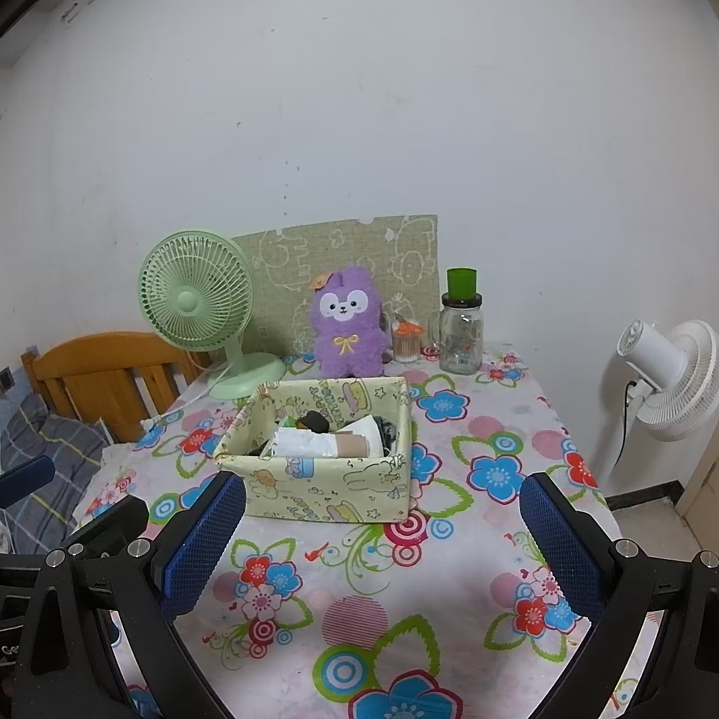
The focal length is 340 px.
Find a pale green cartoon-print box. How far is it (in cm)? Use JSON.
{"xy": [312, 490], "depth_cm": 31.4}
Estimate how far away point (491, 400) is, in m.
0.53
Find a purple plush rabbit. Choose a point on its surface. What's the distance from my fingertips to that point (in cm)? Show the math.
Where the fingertips would meet: at (384, 472), depth: about 12.9 cm
Purple plush rabbit: at (345, 308), depth: about 61.4 cm
Forward = object depth - fingertip depth = 61.4 - 12.9 = 48.5 cm
Right of the fingertips: about -6.7 cm
Down from the fingertips: about -16.5 cm
Distance = sqrt(forward^2 + right^2 + down^2) = sqrt(48.5^2 + (-6.7)^2 + (-16.5)^2) = 51.7 cm
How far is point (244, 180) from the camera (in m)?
0.58
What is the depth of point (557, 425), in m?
0.46
